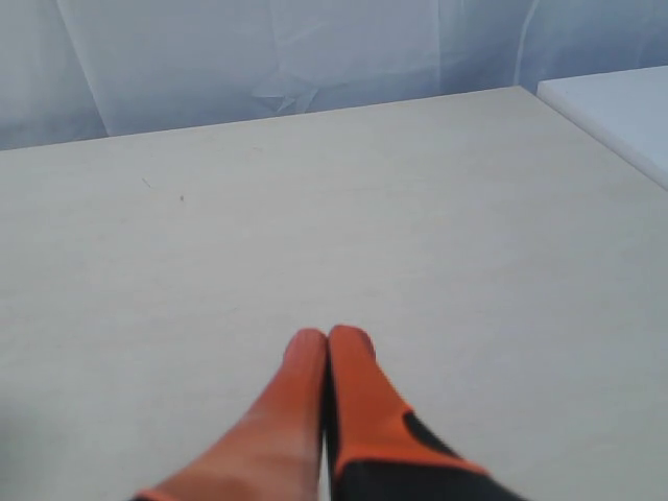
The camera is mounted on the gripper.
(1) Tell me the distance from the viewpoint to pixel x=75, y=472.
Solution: 27.2 cm
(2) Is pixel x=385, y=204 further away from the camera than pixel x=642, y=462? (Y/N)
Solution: Y
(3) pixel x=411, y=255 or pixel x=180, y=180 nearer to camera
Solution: pixel x=411, y=255
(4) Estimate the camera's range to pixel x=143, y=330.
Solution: 34.9 cm
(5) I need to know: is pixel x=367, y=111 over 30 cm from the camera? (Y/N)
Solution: Y
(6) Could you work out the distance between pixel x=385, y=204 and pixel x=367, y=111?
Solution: 21.4 cm
